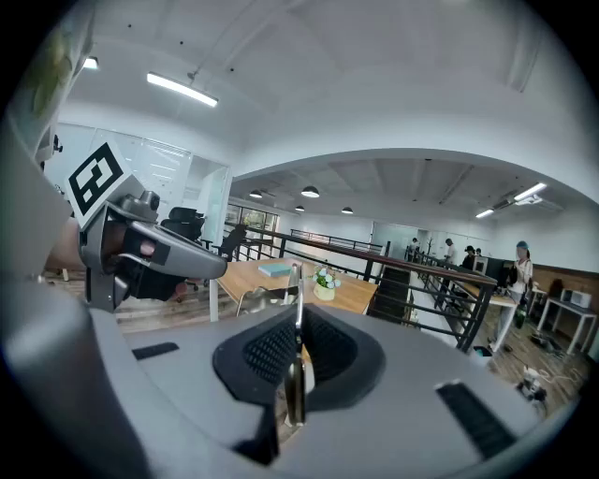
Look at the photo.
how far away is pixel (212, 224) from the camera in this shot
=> 344.0 centimetres
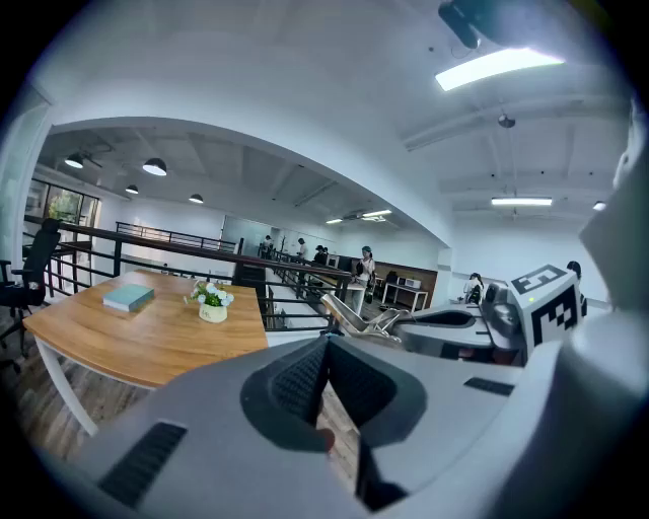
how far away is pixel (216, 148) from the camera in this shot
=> 284.8 centimetres
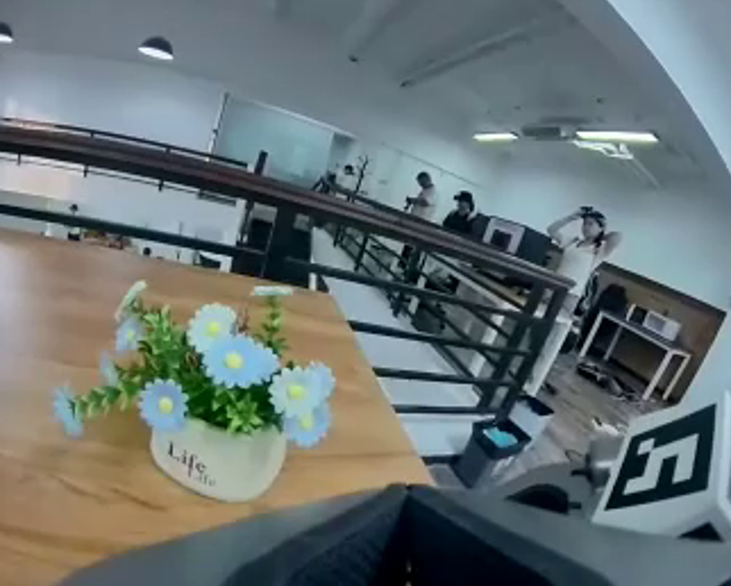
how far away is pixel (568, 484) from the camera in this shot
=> 17.3 centimetres
